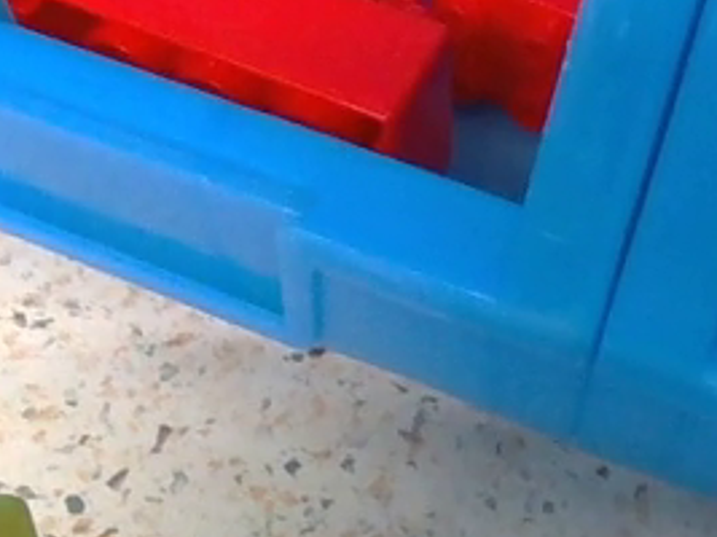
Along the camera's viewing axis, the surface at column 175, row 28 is 14.9cm out.
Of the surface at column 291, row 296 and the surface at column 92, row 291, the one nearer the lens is the surface at column 291, row 296.
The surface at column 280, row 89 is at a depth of 14.4cm.
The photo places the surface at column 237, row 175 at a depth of 13.6cm.
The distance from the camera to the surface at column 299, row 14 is 14.8cm.
